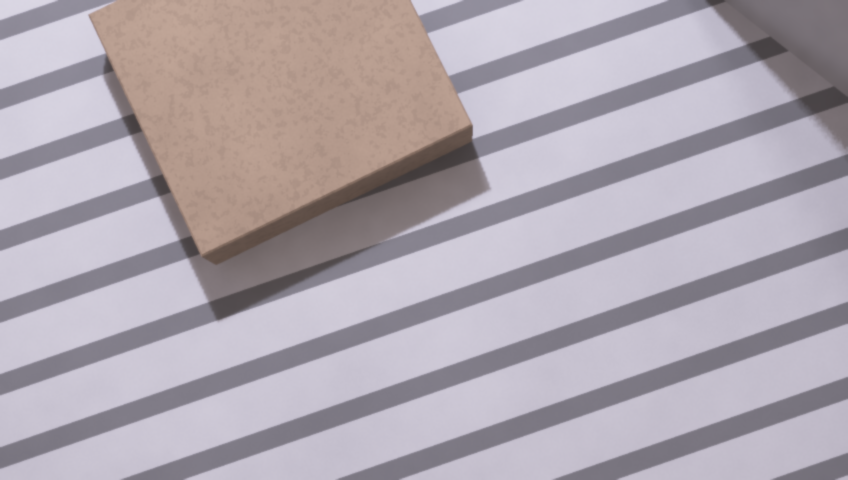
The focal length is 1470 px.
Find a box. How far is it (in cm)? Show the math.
Location: (279, 105)
Endpoints: (148, 141), (416, 12)
Size in pixels = √((416 − 148)² + (141 − 12)²) = 297 px
Physical size ≈ 12.3 cm
Depth = focal length × physical size ÷ size in pixels = 1470 × 12.3 ÷ 297 = 60.9 cm
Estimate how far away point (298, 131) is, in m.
0.602
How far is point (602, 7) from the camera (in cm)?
64.3
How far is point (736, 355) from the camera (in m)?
0.625
